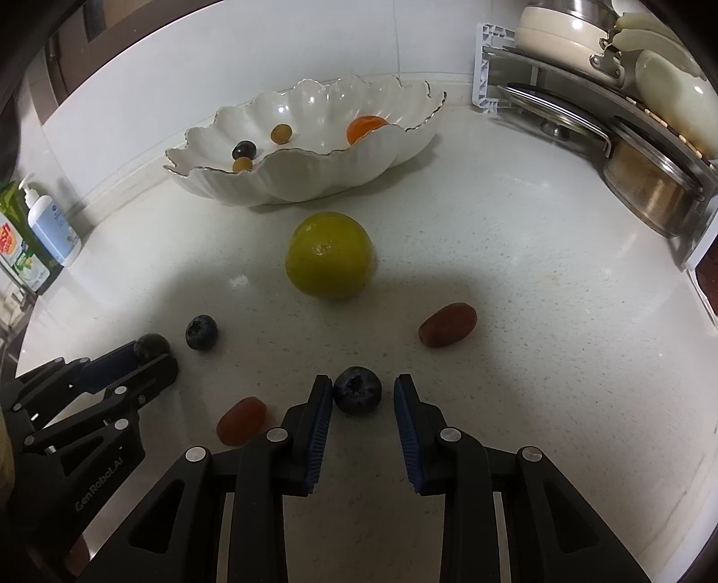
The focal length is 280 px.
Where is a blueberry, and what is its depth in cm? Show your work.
Position in the image: (357, 387)
Endpoints: (357, 366), (357, 415)
Span in the image = 415 - 366 = 49 px
Actual span ≈ 2.2 cm
Distance = focal length · actual span / span in the image = 280 · 2.2 / 49 = 12.6 cm
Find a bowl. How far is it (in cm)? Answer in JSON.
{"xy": [317, 164], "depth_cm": 15.3}
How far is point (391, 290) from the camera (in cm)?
16.4
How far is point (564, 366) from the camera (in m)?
0.12
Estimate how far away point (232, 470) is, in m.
0.06
